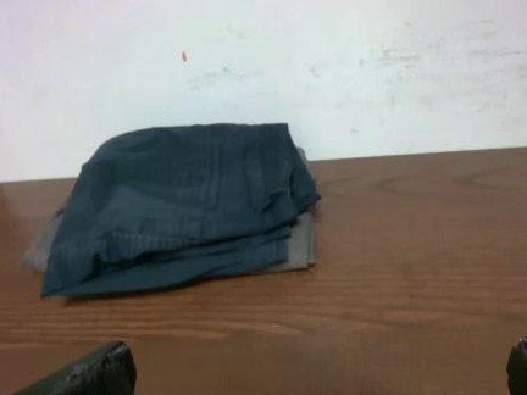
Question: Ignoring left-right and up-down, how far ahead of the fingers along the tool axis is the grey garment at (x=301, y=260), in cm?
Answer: 25.7 centimeters

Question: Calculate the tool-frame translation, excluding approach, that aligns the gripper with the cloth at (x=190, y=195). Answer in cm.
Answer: left by 14.1 centimeters, down by 9.2 centimeters

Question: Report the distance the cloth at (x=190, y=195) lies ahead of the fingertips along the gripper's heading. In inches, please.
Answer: 12.8 inches

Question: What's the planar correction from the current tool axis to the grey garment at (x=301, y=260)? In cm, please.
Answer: left by 1.9 centimeters, down by 13.1 centimeters

